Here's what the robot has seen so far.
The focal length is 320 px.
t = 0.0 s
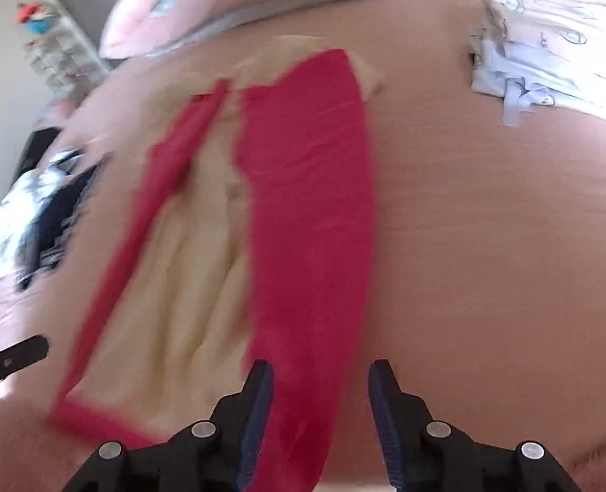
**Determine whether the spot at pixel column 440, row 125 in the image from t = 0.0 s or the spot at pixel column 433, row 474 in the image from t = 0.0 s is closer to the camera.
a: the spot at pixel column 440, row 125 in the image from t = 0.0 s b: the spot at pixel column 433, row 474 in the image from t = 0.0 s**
b

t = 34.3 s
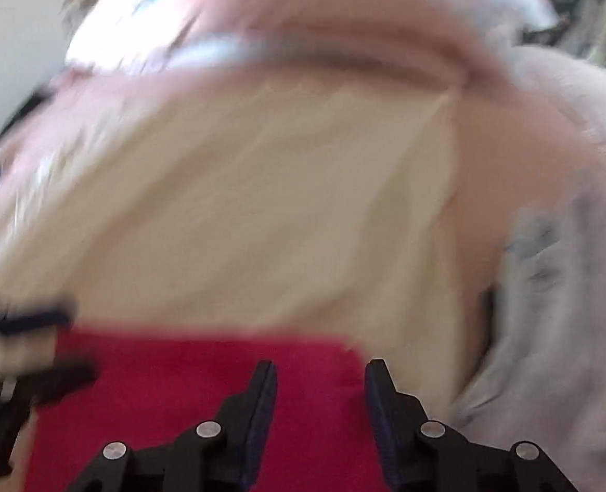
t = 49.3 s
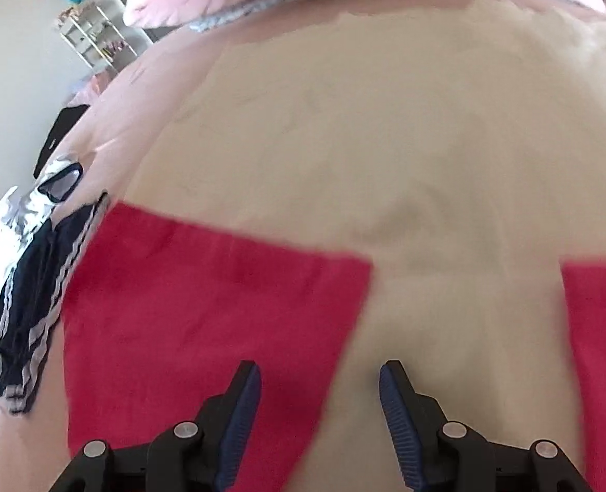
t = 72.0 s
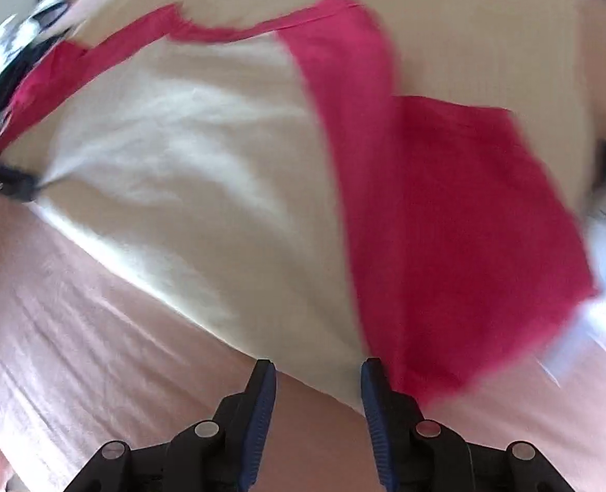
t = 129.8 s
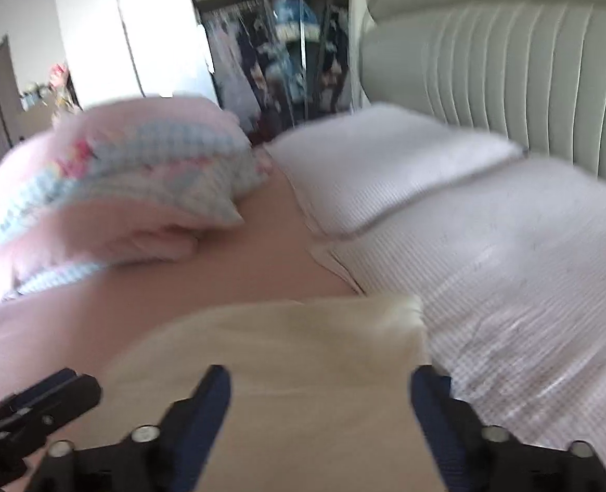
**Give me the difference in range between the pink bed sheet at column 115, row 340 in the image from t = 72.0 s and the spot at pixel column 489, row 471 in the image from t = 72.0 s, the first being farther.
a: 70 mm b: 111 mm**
b

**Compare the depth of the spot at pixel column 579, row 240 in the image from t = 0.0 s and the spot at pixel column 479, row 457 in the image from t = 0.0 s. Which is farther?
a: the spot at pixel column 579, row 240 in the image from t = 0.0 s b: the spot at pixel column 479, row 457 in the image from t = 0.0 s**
a

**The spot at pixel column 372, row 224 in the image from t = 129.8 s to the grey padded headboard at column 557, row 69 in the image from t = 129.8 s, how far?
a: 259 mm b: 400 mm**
b

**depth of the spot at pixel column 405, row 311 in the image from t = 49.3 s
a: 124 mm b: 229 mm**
a

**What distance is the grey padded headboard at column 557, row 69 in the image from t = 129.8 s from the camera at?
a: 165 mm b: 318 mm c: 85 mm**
b

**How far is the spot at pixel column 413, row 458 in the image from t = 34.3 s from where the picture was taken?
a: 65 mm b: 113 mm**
a

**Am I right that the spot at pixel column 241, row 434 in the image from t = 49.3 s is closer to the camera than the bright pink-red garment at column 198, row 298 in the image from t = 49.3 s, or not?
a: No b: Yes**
b

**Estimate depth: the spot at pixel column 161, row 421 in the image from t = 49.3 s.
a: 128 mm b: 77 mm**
a

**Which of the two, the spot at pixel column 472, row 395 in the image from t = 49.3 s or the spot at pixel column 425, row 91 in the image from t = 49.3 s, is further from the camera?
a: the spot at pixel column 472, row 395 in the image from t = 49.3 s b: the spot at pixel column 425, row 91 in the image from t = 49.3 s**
b

